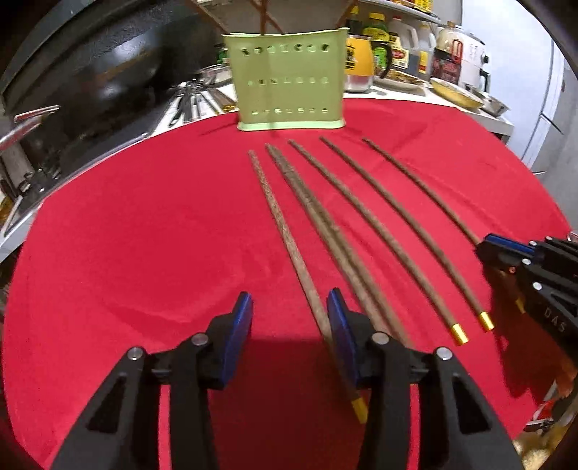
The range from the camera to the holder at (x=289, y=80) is two hundred four millimetres.
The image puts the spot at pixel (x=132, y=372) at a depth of fifty-three millimetres.
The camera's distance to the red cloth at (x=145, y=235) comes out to one hundred sixty-seven millimetres.
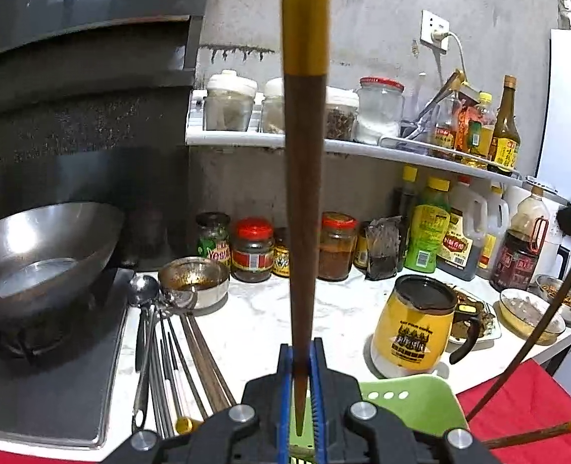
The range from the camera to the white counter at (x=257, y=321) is four hundred ninety-seven millimetres.
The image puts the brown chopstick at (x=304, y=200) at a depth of fifty-eight millimetres.
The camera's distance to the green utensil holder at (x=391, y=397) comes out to two hundred twenty-five millimetres.
